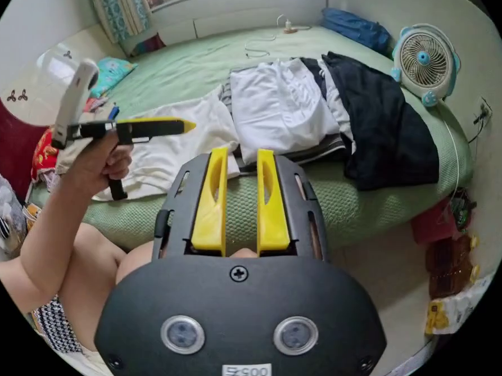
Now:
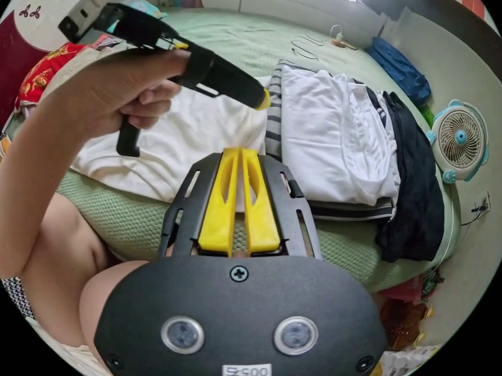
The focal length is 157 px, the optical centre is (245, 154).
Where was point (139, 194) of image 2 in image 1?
[153, 194]
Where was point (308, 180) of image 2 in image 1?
[256, 143]
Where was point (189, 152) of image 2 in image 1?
[179, 158]
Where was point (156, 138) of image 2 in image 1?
[154, 157]
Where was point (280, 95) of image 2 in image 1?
[230, 96]
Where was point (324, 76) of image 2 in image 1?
[261, 67]
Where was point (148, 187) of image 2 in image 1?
[156, 188]
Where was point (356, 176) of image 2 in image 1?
[292, 127]
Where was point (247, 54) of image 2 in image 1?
[207, 75]
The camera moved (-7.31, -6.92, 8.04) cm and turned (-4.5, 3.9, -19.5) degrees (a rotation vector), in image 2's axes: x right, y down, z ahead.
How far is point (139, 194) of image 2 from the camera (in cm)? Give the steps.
Match in image 1: (153, 194)
Lens distortion: too large to triangulate
Depth by eye ≈ 19.8 cm
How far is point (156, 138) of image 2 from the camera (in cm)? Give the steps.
Match in image 1: (154, 157)
Lens distortion: too large to triangulate
Depth by eye ≈ 24.9 cm
